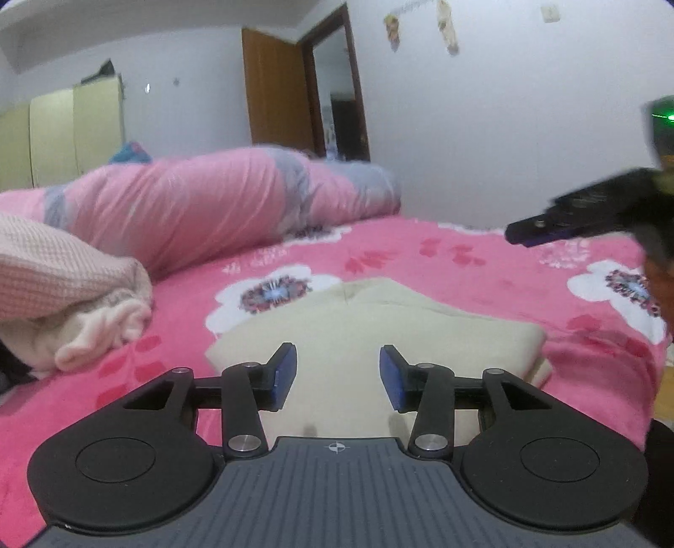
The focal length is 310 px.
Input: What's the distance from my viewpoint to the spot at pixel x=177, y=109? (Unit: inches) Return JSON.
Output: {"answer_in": 81.6}
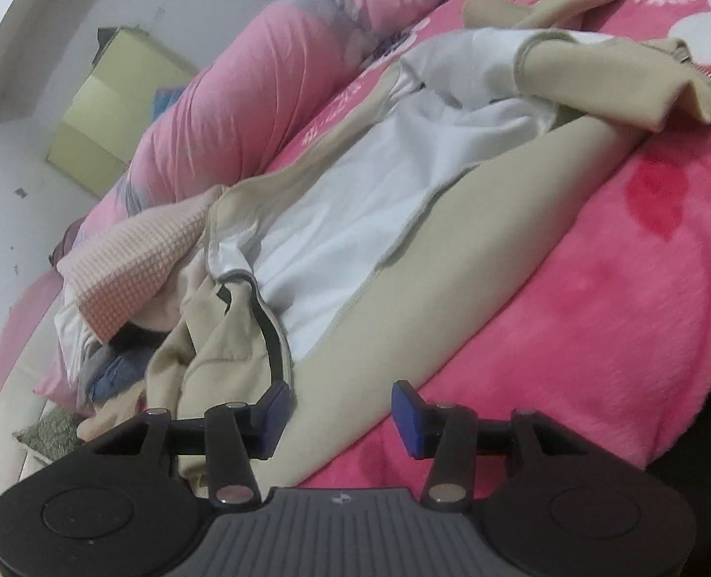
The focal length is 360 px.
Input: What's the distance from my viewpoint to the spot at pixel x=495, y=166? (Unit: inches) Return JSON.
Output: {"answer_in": 7.2}
